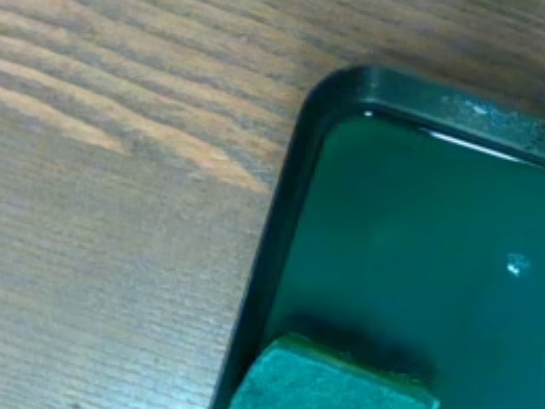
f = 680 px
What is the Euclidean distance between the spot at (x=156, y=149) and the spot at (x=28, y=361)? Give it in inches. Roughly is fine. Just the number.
4
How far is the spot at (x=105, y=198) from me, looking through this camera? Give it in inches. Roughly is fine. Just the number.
11
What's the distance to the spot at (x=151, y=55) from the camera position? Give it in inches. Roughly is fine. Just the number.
12
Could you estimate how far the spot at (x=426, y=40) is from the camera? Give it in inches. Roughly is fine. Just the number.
11
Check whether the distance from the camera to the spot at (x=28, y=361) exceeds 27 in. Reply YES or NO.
NO
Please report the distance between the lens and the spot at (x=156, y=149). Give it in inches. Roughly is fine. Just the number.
11
